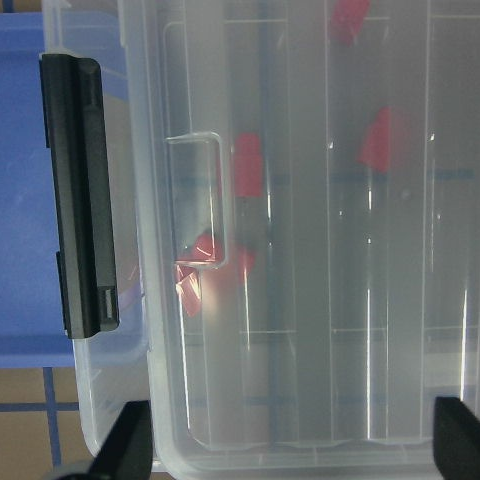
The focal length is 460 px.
Prompt: What's the left/right, up/down, in/out move that gets the jaws onto the latch seen at (80,200)?
Options: left by 12.3 centimetres, down by 6.8 centimetres, forward by 14.0 centimetres | right by 12.3 centimetres, up by 6.8 centimetres, forward by 14.0 centimetres | left by 12.3 centimetres, up by 6.8 centimetres, forward by 14.0 centimetres | right by 12.3 centimetres, down by 6.8 centimetres, forward by 14.0 centimetres
Response: left by 12.3 centimetres, up by 6.8 centimetres, forward by 14.0 centimetres

